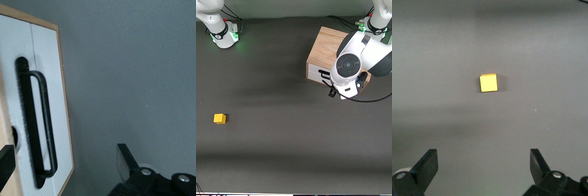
[INFO] gripper lateral delta to the black bar handle at pixel (48, 123): Left: 32 millimeters
[INFO] up/down move to align with the black bar handle at pixel (48, 123) (tool frame): Up: 5 millimeters
